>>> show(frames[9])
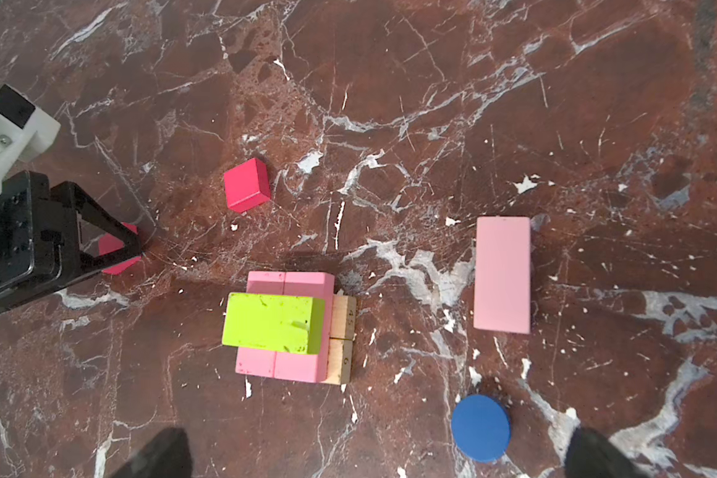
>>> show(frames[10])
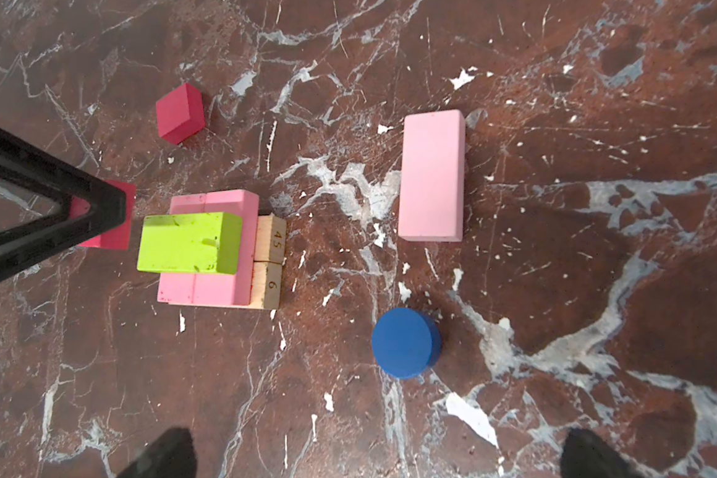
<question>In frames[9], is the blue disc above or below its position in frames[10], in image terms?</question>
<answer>below</answer>
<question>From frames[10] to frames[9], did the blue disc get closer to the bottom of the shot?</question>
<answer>yes</answer>
